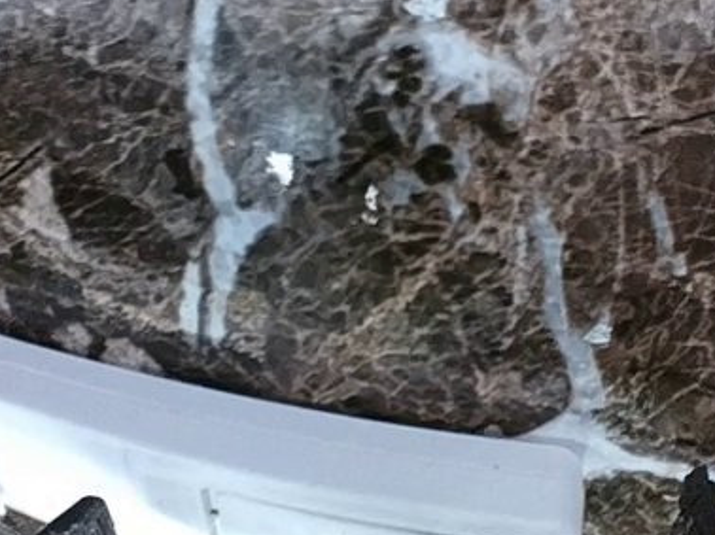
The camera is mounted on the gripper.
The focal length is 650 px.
Prompt: Distance of the surface at (456, 150) from the lens in cm? Just the number.
Response: 8.6

Prompt: Let me know the depth of the surface at (87, 483). Measure in cm. Just the number.
Response: 11.0

Prompt: Along the viewing direction, how far away is the surface at (617, 526) in cm? Just the number.
Response: 11.2

Prompt: Camera-to-surface at (689, 259) range in cm? Just the number.
Response: 8.5

Prompt: What's the depth of the surface at (284, 61) in this frame in cm? Just the number.
Response: 8.6

